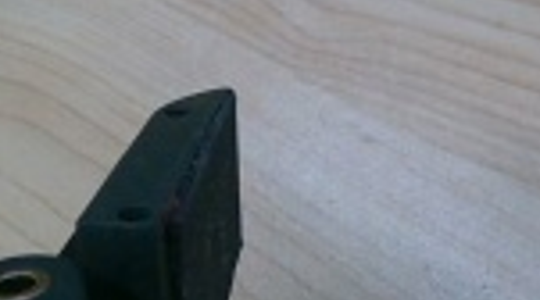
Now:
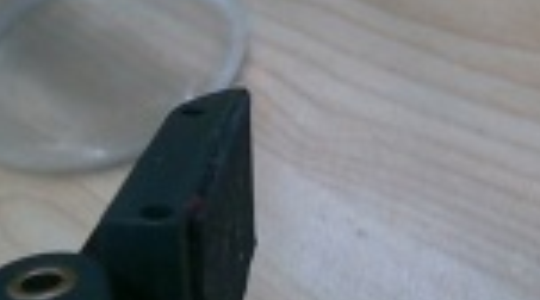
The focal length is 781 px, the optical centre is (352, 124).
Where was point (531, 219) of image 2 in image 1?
out of view
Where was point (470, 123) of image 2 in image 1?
[487, 16]
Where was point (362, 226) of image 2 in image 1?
[369, 131]
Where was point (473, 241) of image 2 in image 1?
[495, 142]
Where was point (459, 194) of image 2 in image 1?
[477, 93]
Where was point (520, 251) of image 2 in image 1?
out of view
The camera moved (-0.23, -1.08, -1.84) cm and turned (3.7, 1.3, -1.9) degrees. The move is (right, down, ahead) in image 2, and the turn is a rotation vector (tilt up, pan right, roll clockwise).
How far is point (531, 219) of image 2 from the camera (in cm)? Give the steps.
Match in image 1: out of view, so can't triangulate
Estimated depth: about 16.4 cm
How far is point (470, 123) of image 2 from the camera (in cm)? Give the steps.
Match in image 1: (487, 16)
Lens distortion: small
Without the rotation = (487, 16) rotated by (-3.7, -1.3, 1.9) degrees = (471, 71)
Parallax in y = 71 - 123 = -52 px
Pixels from centre = 71 - 124 = -53 px
Depth = (focal length * move down - pixels from centre * move ahead) / parallax = (781 * (-1.08) - (-53) * (-1.84)) / (-52) = (-843.48 - 97.52) / (-52) = -941 / (-52) = 18.1 cm
